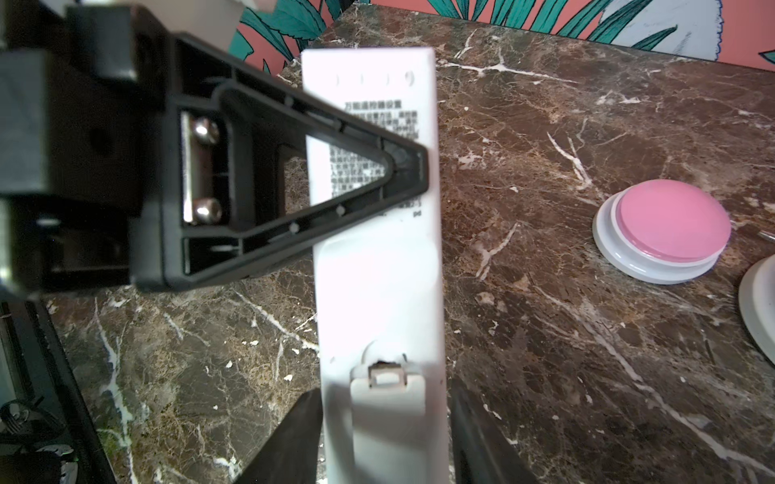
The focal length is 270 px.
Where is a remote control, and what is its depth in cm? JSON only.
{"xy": [378, 293], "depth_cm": 9.0}
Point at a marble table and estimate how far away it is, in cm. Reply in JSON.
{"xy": [588, 335], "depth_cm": 22.4}
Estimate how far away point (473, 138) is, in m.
0.338
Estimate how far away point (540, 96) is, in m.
0.344
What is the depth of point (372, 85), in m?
0.093
